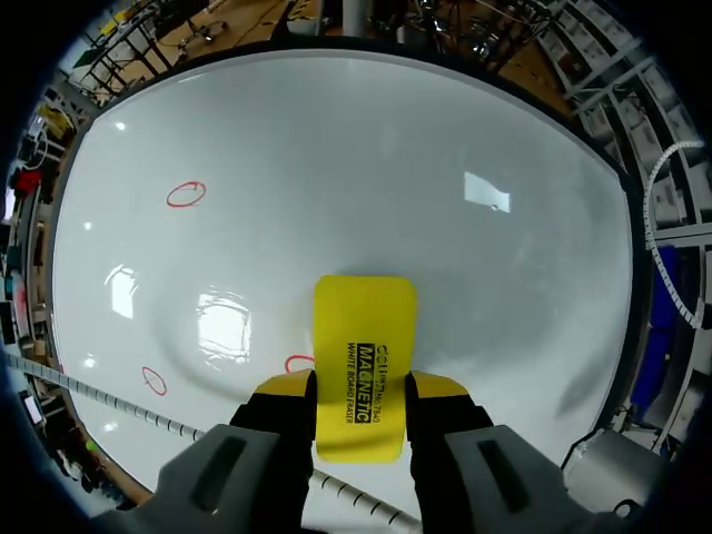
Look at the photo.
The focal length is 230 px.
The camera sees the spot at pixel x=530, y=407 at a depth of 0.140 m.
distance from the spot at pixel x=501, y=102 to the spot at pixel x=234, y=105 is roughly 0.232 m
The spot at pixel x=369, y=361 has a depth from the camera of 0.103 m.
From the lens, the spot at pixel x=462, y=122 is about 0.141 m away.
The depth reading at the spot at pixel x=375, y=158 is 0.137 m.
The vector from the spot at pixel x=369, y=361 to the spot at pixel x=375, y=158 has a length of 0.118 m.
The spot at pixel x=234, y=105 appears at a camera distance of 0.133 m.
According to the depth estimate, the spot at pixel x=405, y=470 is 0.134 m from the camera.
